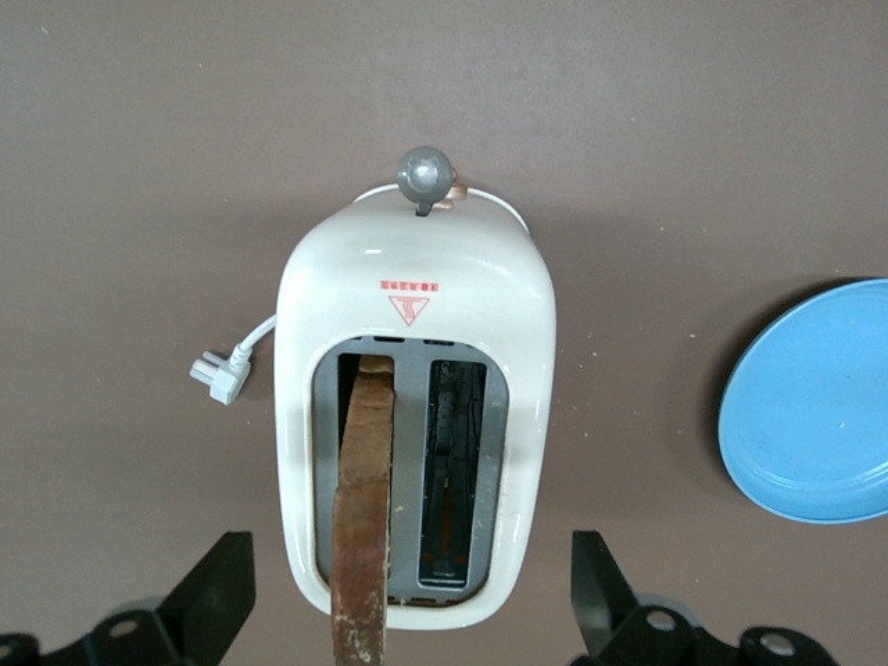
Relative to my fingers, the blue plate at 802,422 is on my right.
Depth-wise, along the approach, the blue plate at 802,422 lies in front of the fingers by 25.0 centimeters.
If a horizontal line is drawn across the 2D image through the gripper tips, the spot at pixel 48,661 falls below it.
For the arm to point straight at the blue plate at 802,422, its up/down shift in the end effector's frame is 2.5 centimeters down.
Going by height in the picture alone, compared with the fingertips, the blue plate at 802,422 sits higher.
